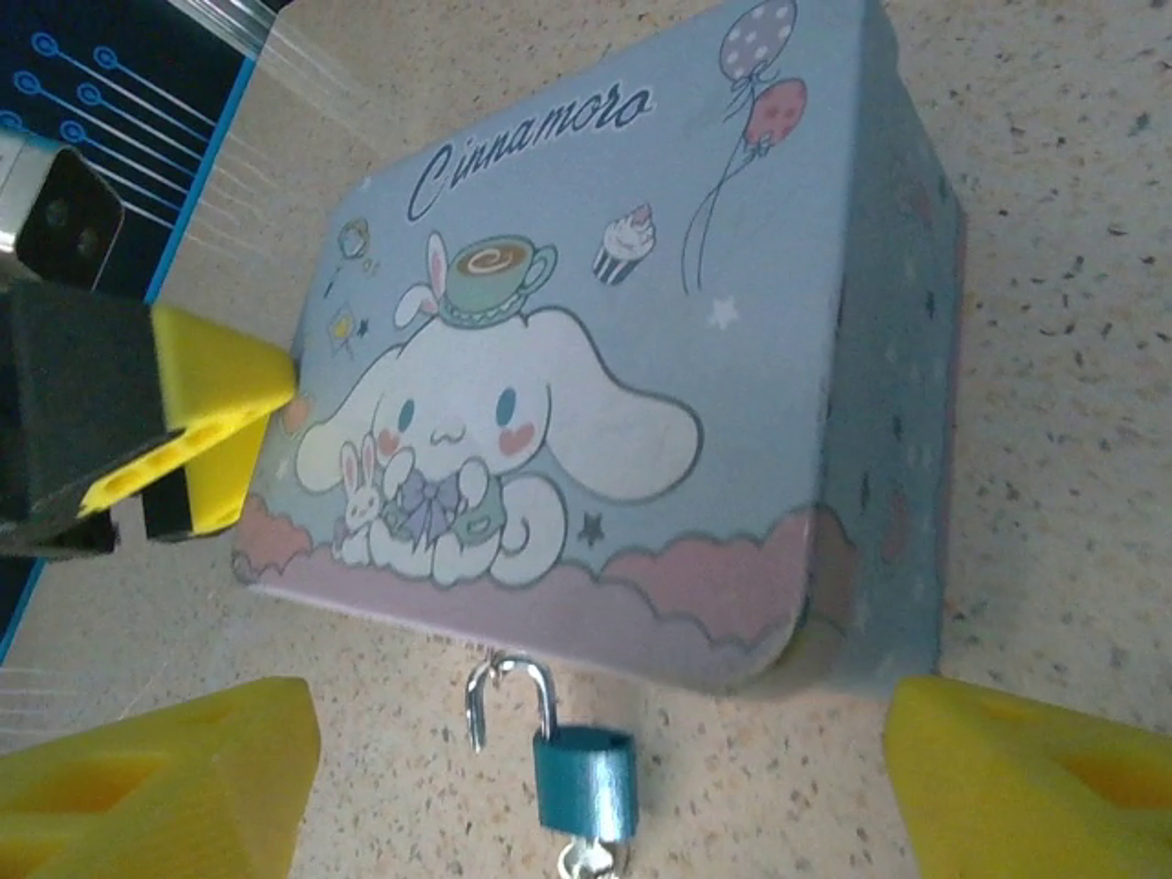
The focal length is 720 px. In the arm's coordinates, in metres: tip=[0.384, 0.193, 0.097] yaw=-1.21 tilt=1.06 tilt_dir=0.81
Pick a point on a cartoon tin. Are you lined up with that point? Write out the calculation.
Cartoon tin: at (605, 350)
Spot straight below the gripper: (846, 741)
Gap right in the image ~ -0.005 m
Gap up in the image ~ 0.063 m
Image right, in the arm's axes = (cos(yaw), sin(yaw)) = (cos(-1.21), sin(-1.21)) = (0.353, -0.936)
Image up, in the arm's axes = (-sin(yaw), cos(yaw)) = (0.936, 0.353)
Move = gap right * image right + gap up * image up = -0.005 * (0.353, -0.936) + 0.063 * (0.936, 0.353) = (0.057, 0.027) m
Target = tip + move = (0.384, 0.193) + (0.057, 0.027) = (0.441, 0.220) m
Length of the move = sqrt(0.057**2 + 0.027**2) = 0.063 m
Lined up (within 0.02 m)? 0.063 >= 0.02, so no
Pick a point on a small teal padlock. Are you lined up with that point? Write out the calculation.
Small teal padlock: at (583, 779)
Spot straight below the gripper: (846, 741)
Gap right in the image ~ -0.056 m
Gap up in the image ~ -0.007 m
Image right, in the arm's axes = (cos(yaw), sin(yaw)) = (cos(-1.21), sin(-1.21)) = (0.353, -0.936)
Image up, in the arm's axes = (-sin(yaw), cos(yaw)) = (0.936, 0.353)
Move = gap right * image right + gap up * image up = -0.056 * (0.353, -0.936) + (-0.007) * (0.936, 0.353) = (-0.026, 0.050) m
Target = tip + move = (0.384, 0.193) + (-0.026, 0.050) = (0.358, 0.243) m
Length of the move = sqrt((-0.026)**2 + 0.050**2) = 0.056 m
Lined up (within 0.02 m)? 0.056 >= 0.02, so no
